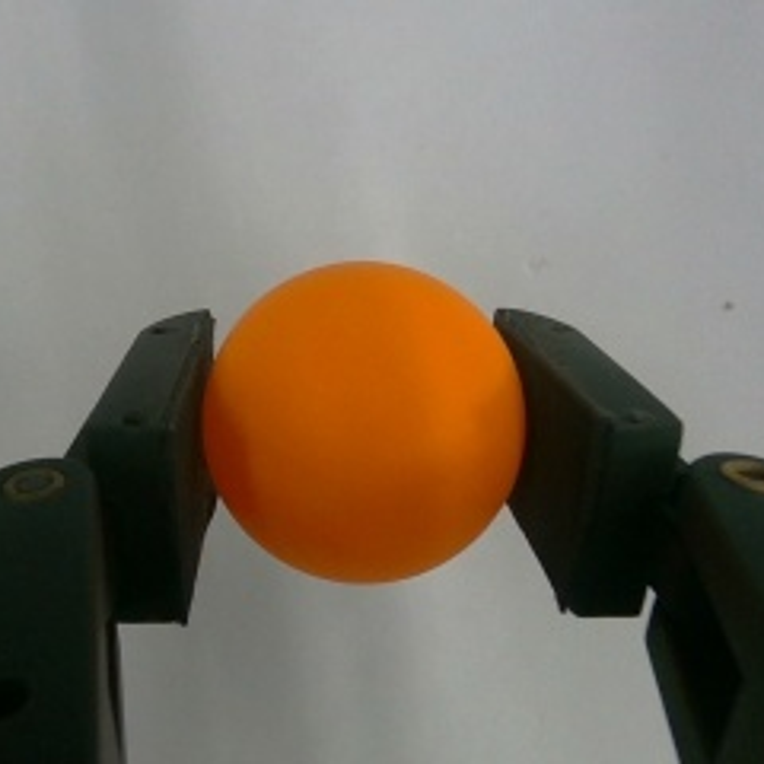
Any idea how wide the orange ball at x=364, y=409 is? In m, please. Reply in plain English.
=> A gripper closing on the orange ball at x=364, y=409 needs an opening of about 0.042 m.
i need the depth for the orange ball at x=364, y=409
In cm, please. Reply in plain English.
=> The distance between the lens and the orange ball at x=364, y=409 is 8.4 cm.
